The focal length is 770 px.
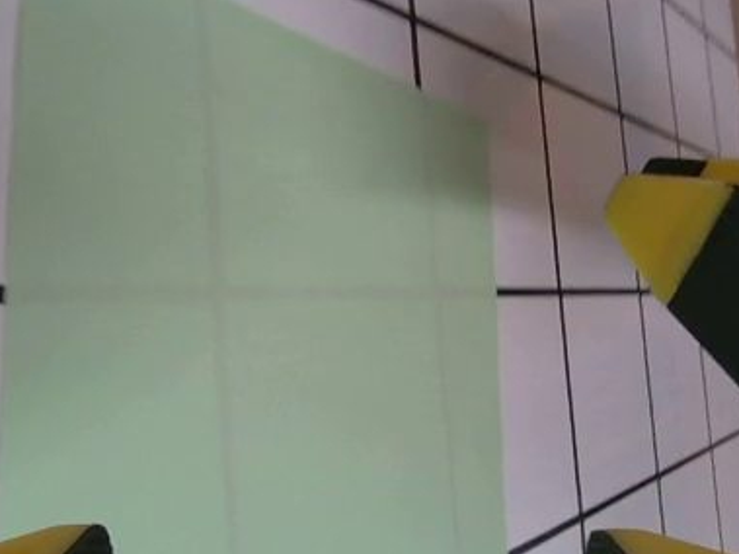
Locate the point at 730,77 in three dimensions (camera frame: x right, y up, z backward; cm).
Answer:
(29.7, 16.5, -64.7)

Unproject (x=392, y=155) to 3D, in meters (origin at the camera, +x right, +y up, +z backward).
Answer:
(0.008, 0.041, -0.262)

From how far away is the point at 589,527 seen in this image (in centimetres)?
34.8

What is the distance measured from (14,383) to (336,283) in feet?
0.338

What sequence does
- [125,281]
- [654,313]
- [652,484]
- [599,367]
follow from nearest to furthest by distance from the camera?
[125,281], [599,367], [652,484], [654,313]

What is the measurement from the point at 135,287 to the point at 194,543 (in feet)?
0.205

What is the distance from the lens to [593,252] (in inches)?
15.19

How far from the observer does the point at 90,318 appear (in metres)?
0.167

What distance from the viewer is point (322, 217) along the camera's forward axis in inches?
9.08

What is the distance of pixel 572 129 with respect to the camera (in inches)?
15.00

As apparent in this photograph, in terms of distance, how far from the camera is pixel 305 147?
0.228 metres

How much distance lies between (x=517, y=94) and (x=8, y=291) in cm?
24.6

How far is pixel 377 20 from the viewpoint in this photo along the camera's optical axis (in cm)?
26.4

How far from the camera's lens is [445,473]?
0.265 m

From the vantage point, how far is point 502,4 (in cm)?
33.7

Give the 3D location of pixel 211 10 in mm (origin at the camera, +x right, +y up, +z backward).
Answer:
(-42, 71, -205)

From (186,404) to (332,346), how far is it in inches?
2.18

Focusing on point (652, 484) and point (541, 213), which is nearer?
point (541, 213)

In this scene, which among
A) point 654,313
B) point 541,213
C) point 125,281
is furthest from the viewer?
point 654,313

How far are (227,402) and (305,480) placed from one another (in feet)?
0.117

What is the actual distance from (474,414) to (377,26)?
142 millimetres

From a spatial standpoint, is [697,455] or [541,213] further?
[697,455]
